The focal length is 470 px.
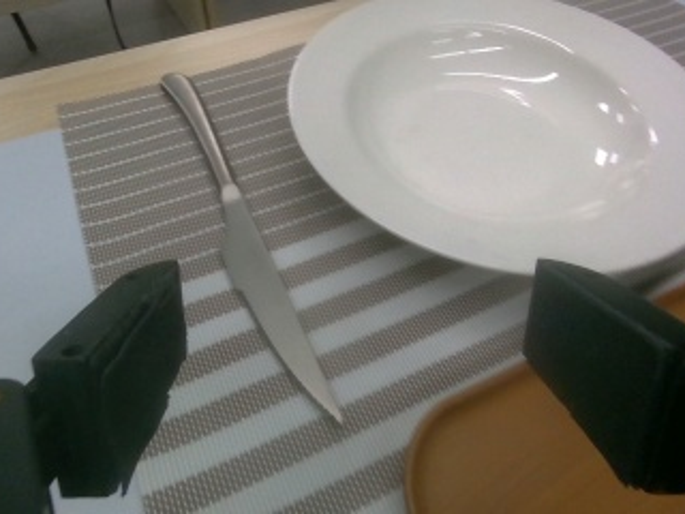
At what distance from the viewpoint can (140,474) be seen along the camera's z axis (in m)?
0.160

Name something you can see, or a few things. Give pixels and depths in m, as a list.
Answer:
- knife (247, 243): 0.216 m

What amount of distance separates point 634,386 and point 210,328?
156mm

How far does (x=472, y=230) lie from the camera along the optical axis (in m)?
0.197

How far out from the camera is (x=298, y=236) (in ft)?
0.732

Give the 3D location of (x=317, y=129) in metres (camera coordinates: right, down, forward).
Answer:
(-0.012, -0.061, 0.221)

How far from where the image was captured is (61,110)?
0.260m

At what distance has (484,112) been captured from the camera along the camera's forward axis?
0.274m

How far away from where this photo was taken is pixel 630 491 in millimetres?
169

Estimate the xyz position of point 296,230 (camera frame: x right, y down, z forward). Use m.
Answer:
(-0.023, -0.013, 0.225)

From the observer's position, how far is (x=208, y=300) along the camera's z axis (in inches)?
7.88

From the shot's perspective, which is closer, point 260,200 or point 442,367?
point 442,367

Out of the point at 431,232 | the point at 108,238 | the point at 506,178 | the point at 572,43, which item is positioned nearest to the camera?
the point at 431,232

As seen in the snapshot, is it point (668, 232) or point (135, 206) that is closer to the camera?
point (668, 232)

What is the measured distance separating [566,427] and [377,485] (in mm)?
74

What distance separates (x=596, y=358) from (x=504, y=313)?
130mm

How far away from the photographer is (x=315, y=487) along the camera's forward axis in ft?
0.535

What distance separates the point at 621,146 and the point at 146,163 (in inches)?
9.78
